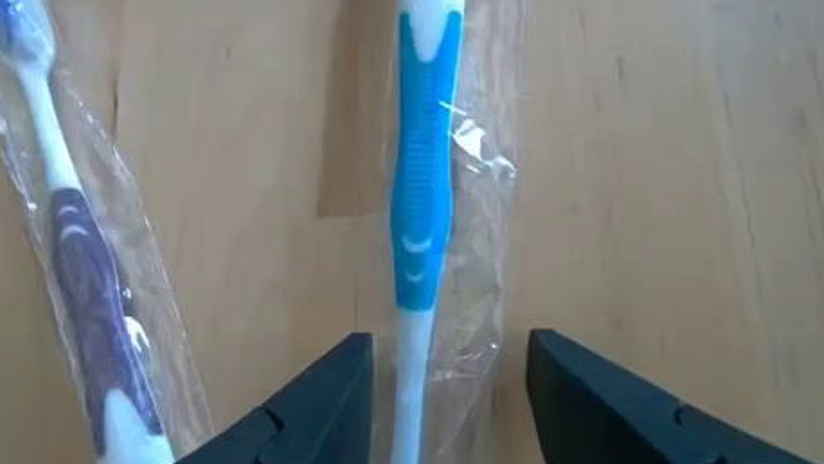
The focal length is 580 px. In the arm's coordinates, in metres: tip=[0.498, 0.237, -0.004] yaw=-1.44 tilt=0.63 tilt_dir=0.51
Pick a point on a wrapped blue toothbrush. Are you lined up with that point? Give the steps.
Wrapped blue toothbrush: pixel (423, 198)
Spot straight below the gripper: (462, 348)
Offset right in the image ≈ -0.003 m
Offset up in the image ≈ 0.025 m
Image right, in the arm's axes = (cos(yaw), sin(yaw)) = (cos(-1.44), sin(-1.44)) = (0.130, -0.991)
Image up, in the arm's axes = (-sin(yaw), cos(yaw)) = (0.991, 0.130)
Move = offset right * image right + offset up * image up = -0.003 * (0.130, -0.991) + 0.025 * (0.991, 0.130) = (0.024, 0.006) m
Target = tip + move = (0.498, 0.237) + (0.024, 0.006) = (0.522, 0.243) m
Distance to move = sqrt(0.024^2 + 0.006^2) = 0.025 m
Lined up (within 0.02 m)? 0.025 >= 0.02, so no
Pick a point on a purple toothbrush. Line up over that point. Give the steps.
Purple toothbrush: pixel (71, 270)
Spot straight below the gripper: (462, 348)
Offset right in the image ≈ -0.077 m
Offset up in the image ≈ 0.016 m
Image right, in the arm's axes = (cos(yaw), sin(yaw)) = (cos(-1.44), sin(-1.44)) = (0.130, -0.991)
Image up, in the arm's axes = (-sin(yaw), cos(yaw)) = (0.991, 0.130)
Move = offset right * image right + offset up * image up = -0.077 * (0.130, -0.991) + 0.016 * (0.991, 0.130) = (0.006, 0.078) m
Target = tip + move = (0.498, 0.237) + (0.006, 0.078) = (0.504, 0.315) m
Distance to move = sqrt(0.006^2 + 0.078^2) = 0.078 m
Lined up already (within 0.02 m)? 0.078 >= 0.02, so no
